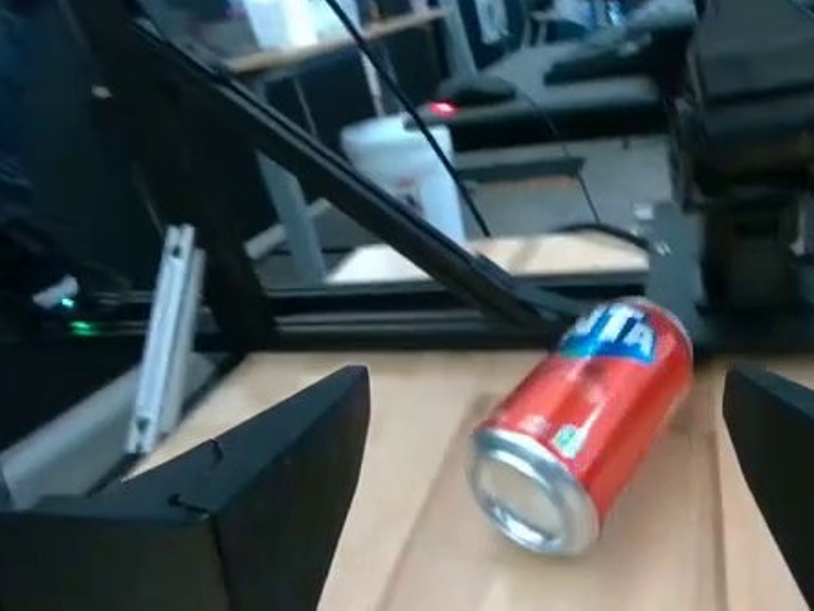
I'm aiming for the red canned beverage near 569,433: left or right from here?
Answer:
Right.
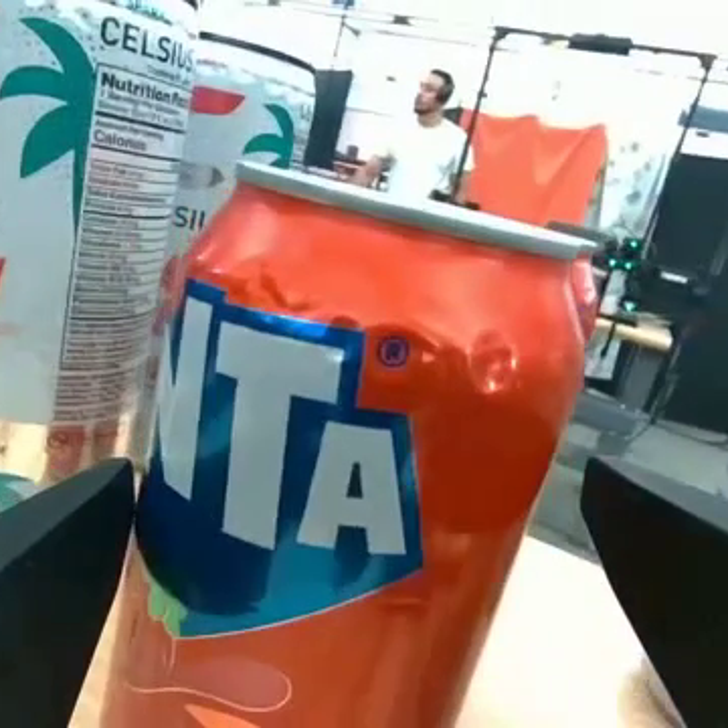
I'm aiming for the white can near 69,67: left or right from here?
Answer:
Left.
